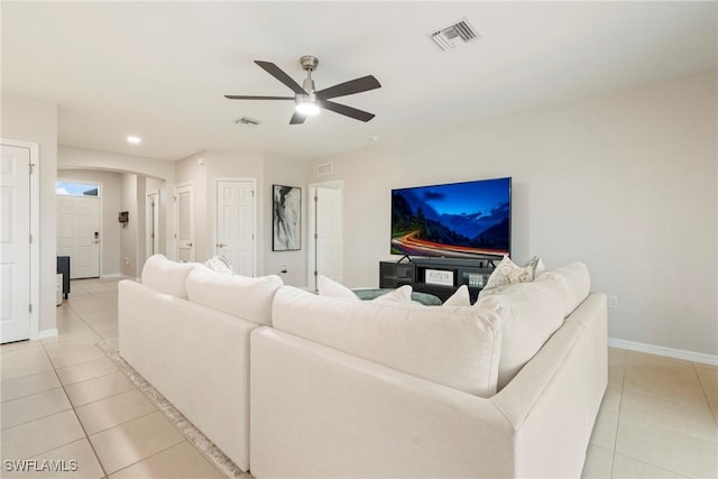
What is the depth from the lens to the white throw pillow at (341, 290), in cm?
162.1
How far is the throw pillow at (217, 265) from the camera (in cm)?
260.5
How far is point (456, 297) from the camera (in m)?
1.552
